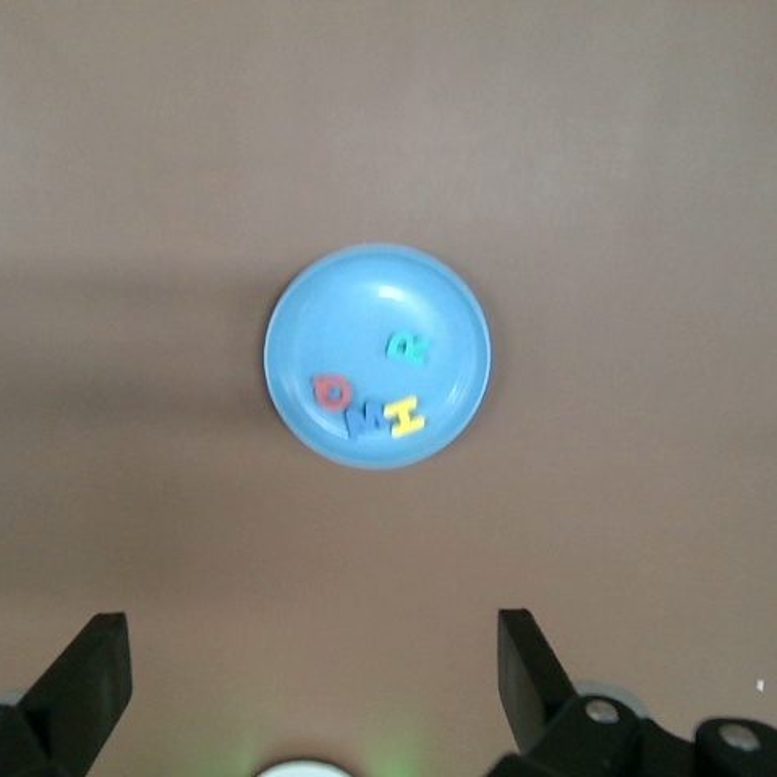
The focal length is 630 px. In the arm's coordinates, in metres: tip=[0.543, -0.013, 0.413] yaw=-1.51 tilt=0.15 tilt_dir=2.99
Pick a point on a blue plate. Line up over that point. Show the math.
Blue plate: pixel (376, 355)
Where the gripper would land: (354, 336)
Error right in the picture ~ 0.019 m
Error up in the picture ~ -0.017 m
Picture right, in the arm's axes = (cos(yaw), sin(yaw)) = (cos(-1.51), sin(-1.51)) = (0.061, -0.998)
Picture up, in the arm's axes = (-sin(yaw), cos(yaw)) = (0.998, 0.061)
Move = error right * picture right + error up * picture up = 0.019 * (0.061, -0.998) + (-0.017) * (0.998, 0.061) = (-0.016, -0.020) m
Goal = tip + move = (0.543, -0.013) + (-0.016, -0.020) = (0.527, -0.033) m
Distance to move = sqrt((-0.016)**2 + (-0.020)**2) = 0.026 m
Lined up already (within 0.02 m)? 0.026 >= 0.02, so no
